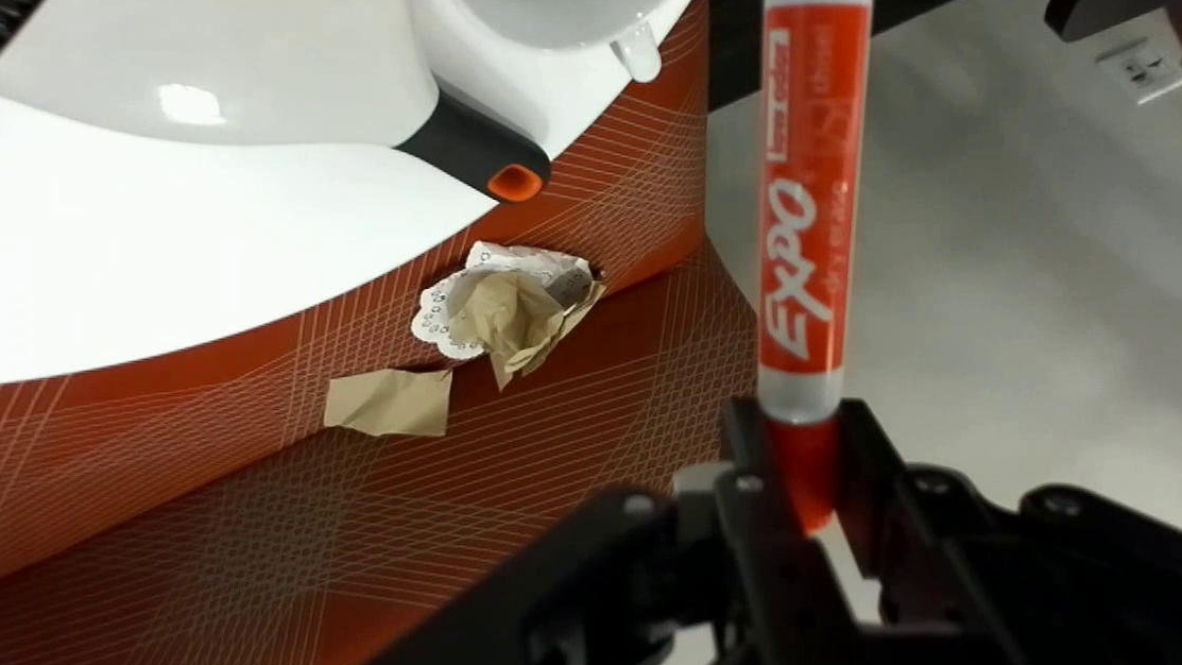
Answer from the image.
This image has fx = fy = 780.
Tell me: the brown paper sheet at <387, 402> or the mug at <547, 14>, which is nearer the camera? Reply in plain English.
The mug is nearer.
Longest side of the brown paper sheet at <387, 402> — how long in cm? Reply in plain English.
Approximately 16.5 cm.
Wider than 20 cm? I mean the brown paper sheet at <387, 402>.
No.
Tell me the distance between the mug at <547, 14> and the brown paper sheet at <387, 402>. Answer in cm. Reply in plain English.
Approximately 92.8 cm.
